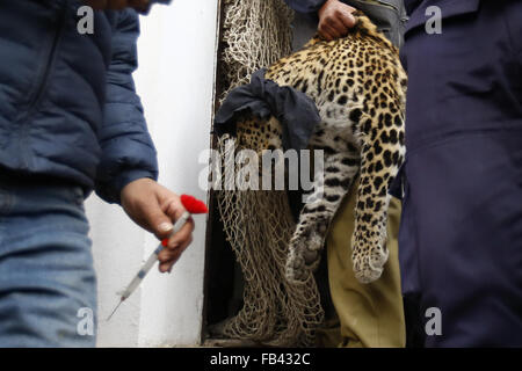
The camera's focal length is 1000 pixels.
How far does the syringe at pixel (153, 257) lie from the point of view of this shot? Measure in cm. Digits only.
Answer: 160.6
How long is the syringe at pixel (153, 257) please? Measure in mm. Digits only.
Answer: 245
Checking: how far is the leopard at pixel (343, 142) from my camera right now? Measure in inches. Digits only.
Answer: 101.2
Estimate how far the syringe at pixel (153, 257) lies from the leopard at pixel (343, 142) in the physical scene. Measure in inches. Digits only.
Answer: 41.9
